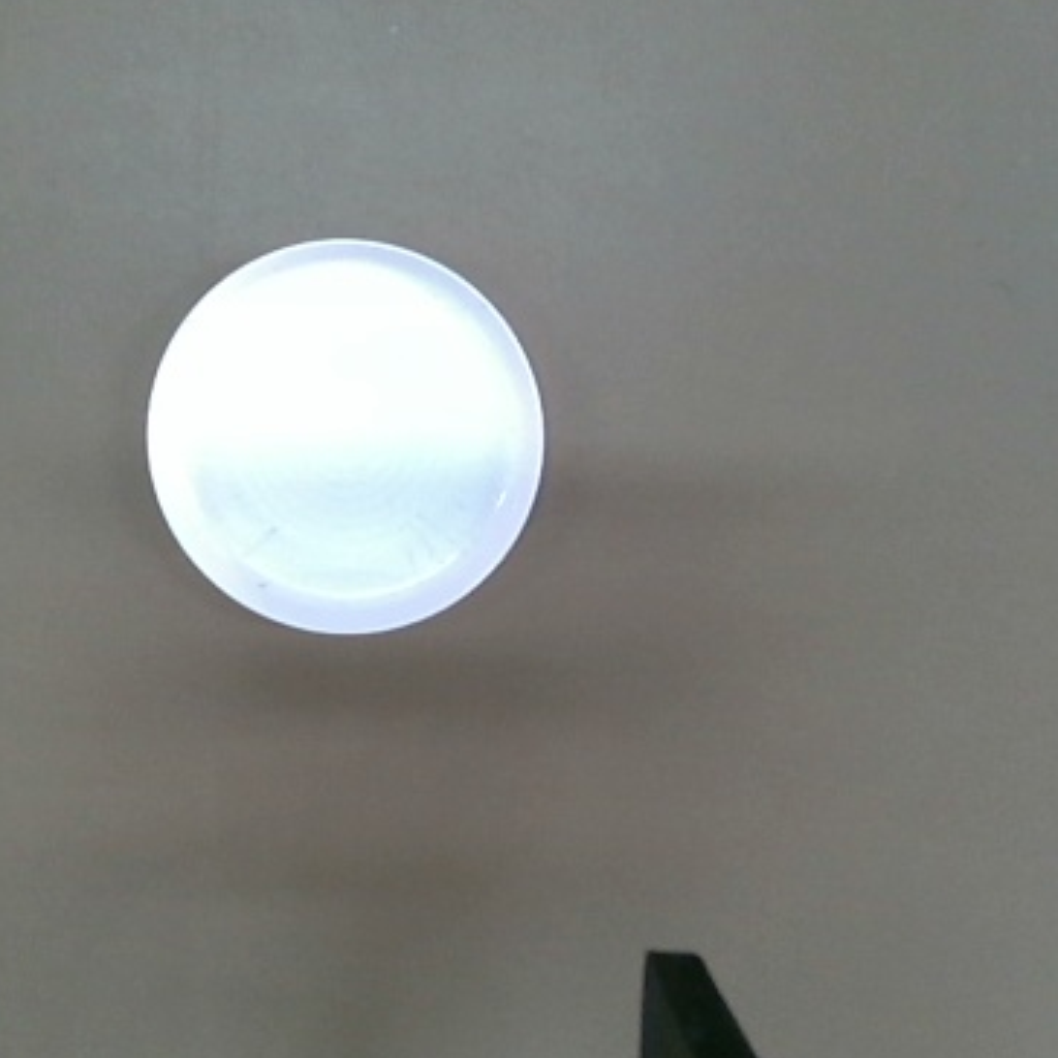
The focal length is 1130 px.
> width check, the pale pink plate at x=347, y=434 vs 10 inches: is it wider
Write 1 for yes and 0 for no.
0
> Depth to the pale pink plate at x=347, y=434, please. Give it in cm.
54 centimetres.
